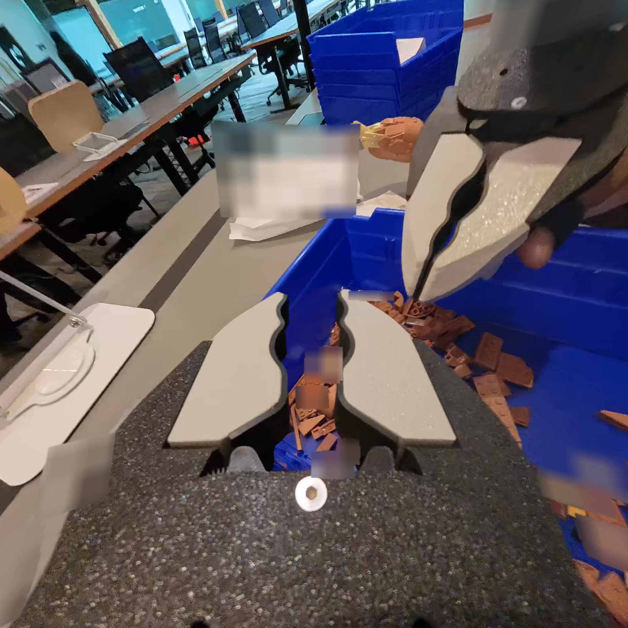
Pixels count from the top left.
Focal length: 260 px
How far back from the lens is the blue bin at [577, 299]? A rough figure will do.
Estimated at 19 cm.

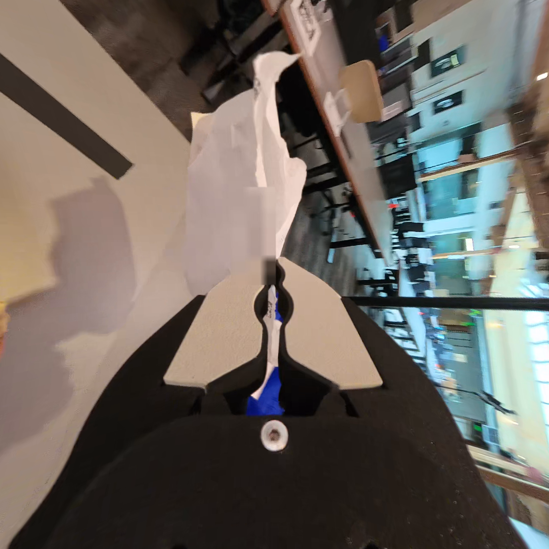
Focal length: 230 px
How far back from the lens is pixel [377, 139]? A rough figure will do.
Estimated at 308 cm.

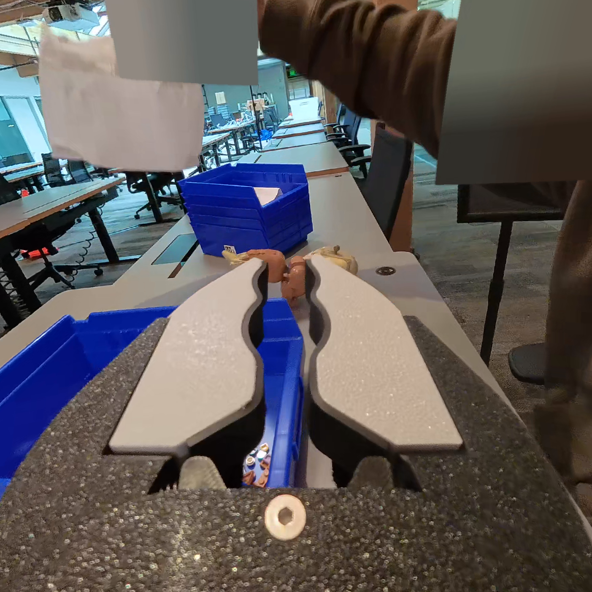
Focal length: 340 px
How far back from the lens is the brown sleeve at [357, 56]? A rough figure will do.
Estimated at 39 cm.

